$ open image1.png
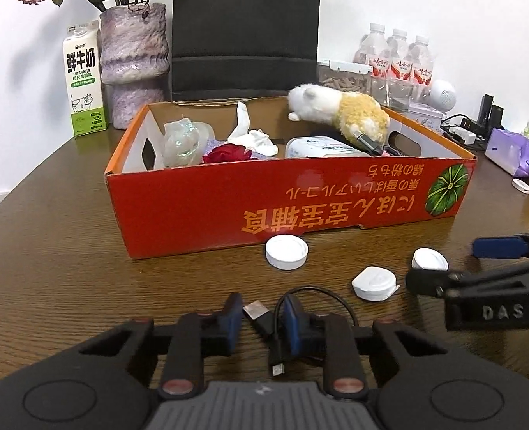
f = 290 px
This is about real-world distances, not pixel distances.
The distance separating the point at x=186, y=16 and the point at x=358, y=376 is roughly 21.1 inches.
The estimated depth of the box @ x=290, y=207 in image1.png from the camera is 8.2 inches.
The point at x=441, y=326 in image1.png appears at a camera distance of 6.2 inches.
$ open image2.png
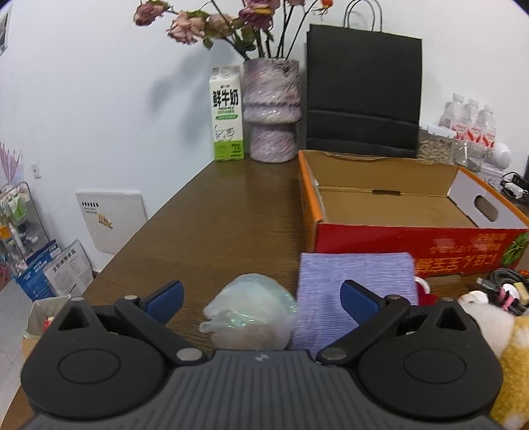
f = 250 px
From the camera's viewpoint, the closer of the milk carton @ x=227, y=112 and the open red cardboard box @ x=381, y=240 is the open red cardboard box.
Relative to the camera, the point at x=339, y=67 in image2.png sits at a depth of 16.8 inches.
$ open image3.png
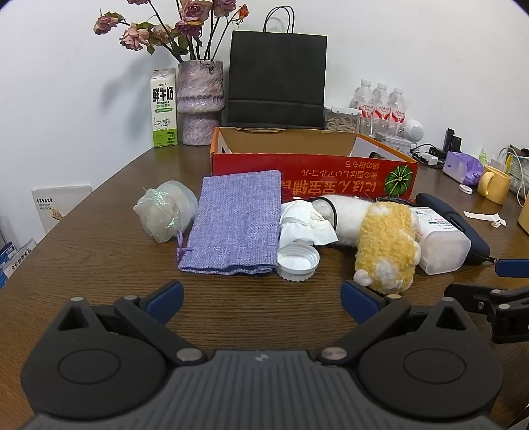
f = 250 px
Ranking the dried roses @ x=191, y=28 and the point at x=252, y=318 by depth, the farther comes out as the dried roses @ x=191, y=28.
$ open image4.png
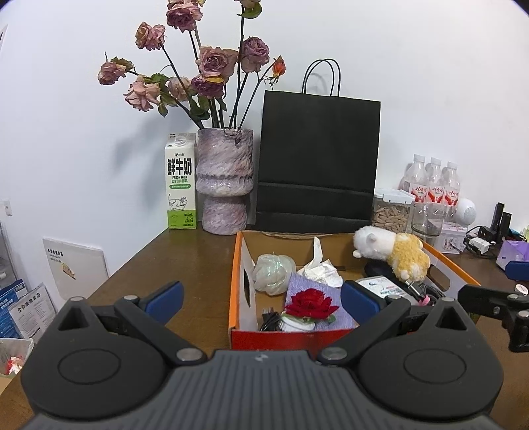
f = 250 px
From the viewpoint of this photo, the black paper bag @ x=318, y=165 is 19.9 inches away.
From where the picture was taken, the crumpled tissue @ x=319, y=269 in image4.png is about 15.1 inches away.
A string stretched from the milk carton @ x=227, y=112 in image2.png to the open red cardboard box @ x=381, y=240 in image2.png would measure 18.5 inches.
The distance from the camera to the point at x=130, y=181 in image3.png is 16.6 inches.
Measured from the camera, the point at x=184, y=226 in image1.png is 7.7 inches away.
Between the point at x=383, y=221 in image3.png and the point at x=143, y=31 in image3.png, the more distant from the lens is the point at x=143, y=31 in image3.png.
